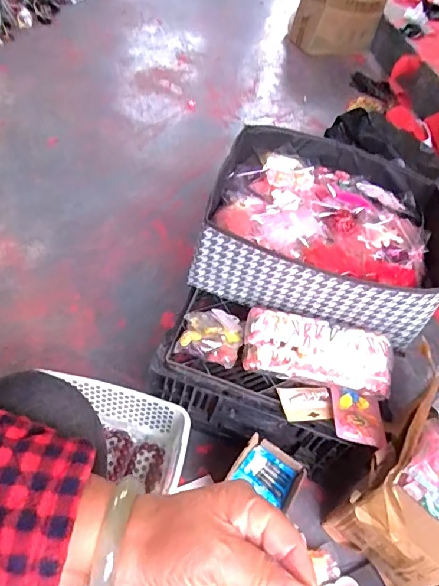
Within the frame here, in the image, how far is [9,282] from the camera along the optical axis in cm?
102.2

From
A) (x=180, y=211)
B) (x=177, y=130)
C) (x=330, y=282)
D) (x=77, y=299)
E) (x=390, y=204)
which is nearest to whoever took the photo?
(x=330, y=282)

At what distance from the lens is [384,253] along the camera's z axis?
770 mm

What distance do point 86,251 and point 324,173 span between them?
58.4 cm

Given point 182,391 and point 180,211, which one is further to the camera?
point 180,211

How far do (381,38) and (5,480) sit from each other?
2444 millimetres

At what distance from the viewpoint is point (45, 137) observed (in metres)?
1.392

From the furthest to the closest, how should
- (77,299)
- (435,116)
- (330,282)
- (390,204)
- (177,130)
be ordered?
(435,116) → (177,130) → (77,299) → (390,204) → (330,282)

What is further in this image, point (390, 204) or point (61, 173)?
point (61, 173)

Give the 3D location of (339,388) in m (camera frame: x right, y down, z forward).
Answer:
(0.193, 0.153, 0.738)

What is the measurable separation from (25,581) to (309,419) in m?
0.523

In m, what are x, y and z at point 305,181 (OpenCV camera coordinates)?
(0.151, -0.197, 0.811)

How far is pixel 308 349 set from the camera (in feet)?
2.304

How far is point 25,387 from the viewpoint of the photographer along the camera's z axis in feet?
1.270

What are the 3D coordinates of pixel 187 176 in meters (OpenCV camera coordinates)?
(-0.095, -0.347, 1.377)

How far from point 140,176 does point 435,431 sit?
106.0 centimetres

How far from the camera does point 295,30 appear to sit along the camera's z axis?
2128mm

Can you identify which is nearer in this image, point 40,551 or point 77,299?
point 40,551

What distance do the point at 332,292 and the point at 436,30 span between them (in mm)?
2101

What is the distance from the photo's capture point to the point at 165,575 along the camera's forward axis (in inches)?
9.36

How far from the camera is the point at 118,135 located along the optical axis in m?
1.434

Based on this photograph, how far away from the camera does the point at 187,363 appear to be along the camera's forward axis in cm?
74.7

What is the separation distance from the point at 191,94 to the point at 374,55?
105.3cm
